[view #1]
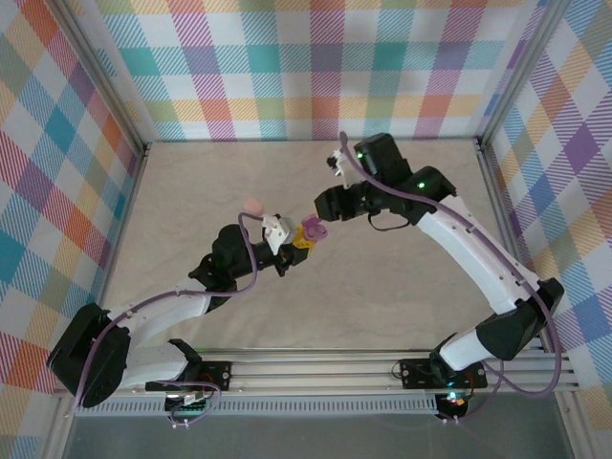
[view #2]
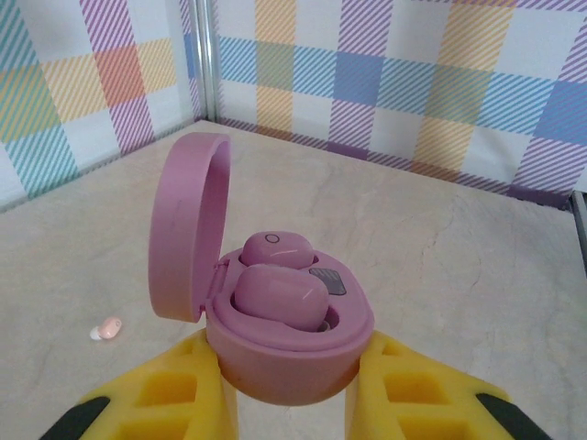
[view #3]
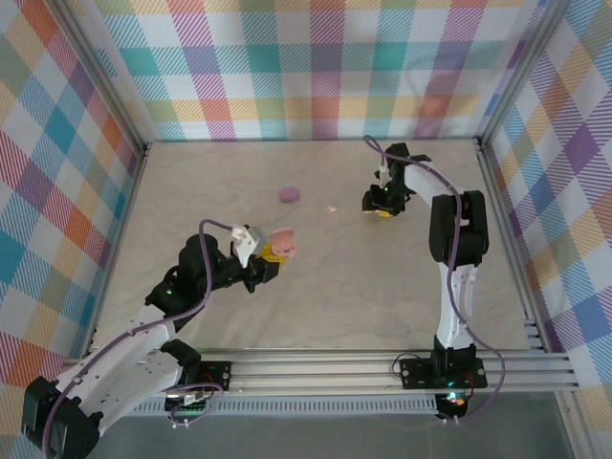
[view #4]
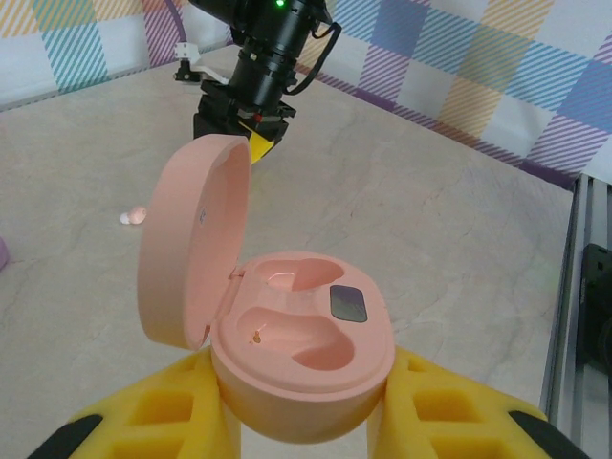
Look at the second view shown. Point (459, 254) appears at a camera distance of 451 millimeters.
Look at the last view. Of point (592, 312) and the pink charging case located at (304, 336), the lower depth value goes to the pink charging case located at (304, 336).
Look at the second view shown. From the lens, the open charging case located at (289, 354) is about 67 millimeters away.
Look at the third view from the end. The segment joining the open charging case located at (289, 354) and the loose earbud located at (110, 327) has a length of 320 millimeters.
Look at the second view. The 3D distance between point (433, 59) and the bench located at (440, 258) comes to 355 millimeters.
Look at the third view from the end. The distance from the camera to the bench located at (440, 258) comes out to 443 millimeters.
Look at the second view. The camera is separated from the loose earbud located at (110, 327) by 331 millimeters.
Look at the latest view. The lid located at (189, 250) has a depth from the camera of 71 millimeters.
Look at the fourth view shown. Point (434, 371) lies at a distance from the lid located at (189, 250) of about 53 millimeters.
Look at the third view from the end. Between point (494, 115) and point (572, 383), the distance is 435 millimeters.
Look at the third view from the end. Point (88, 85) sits 572 millimeters from the camera.
